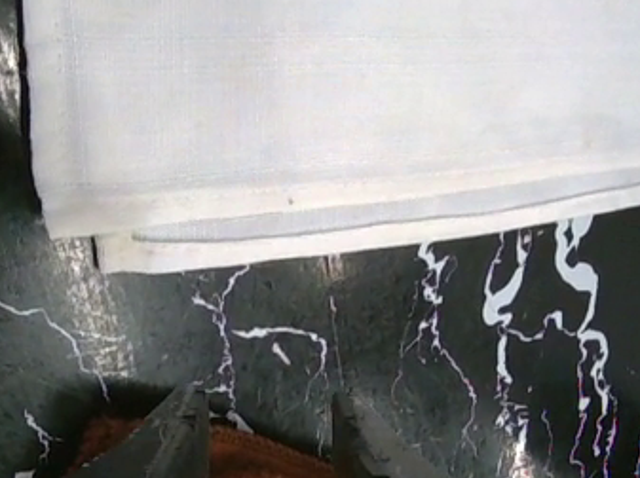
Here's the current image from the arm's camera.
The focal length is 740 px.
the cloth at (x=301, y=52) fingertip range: 11.5 centimeters
